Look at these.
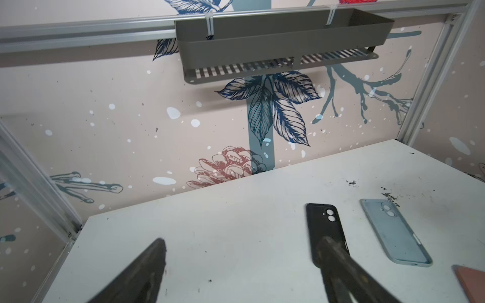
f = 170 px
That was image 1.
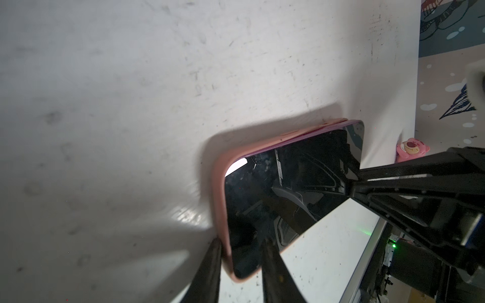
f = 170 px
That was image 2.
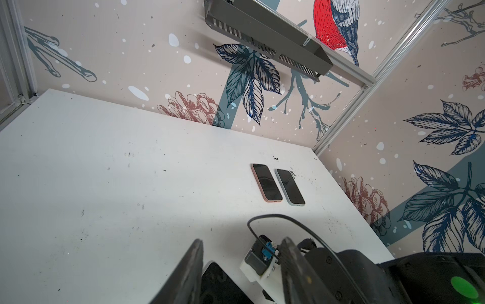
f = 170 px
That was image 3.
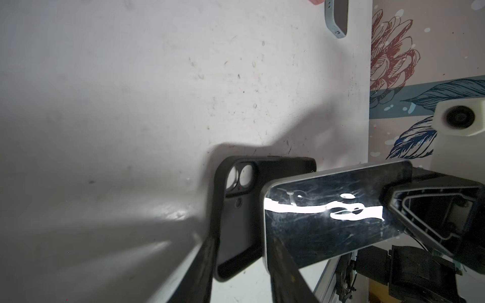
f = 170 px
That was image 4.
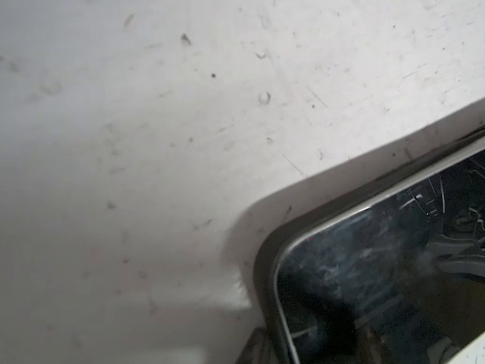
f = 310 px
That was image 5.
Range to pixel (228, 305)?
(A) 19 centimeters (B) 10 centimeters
B
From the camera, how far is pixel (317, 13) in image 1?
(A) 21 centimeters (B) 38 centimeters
B
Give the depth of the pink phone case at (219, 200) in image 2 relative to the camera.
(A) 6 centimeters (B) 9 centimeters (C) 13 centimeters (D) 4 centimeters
B
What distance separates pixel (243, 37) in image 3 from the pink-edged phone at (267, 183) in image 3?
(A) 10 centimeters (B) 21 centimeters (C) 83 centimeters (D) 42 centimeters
D
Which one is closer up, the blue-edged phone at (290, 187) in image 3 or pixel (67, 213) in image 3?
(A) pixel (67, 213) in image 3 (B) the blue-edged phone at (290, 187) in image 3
A
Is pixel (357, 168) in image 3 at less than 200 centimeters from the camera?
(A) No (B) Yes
B
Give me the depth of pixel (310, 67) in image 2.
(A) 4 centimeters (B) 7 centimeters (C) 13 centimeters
C
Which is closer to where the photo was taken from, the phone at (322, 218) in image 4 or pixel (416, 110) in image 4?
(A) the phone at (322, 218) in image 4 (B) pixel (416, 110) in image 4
A
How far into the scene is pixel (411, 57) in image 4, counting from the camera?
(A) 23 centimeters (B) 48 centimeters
B
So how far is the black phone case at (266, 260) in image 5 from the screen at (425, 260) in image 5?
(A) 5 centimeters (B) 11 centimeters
A
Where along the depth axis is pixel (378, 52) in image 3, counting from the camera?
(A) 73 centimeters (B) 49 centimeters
A
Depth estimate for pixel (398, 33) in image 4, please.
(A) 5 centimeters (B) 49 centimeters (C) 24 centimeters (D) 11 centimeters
B
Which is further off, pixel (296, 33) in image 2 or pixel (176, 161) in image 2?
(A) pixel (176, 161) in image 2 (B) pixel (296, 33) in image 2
B
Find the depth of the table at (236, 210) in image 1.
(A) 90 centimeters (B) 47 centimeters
B
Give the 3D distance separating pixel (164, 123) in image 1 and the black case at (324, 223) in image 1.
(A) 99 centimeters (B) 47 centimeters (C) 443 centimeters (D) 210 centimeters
B
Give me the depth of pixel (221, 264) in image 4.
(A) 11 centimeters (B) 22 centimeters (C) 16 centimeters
A
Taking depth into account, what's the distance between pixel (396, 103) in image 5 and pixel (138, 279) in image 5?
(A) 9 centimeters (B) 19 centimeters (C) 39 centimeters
A
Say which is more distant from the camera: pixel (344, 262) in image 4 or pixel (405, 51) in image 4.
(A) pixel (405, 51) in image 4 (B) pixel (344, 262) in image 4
A
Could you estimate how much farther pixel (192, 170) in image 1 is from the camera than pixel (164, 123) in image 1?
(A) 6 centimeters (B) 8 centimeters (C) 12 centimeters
B
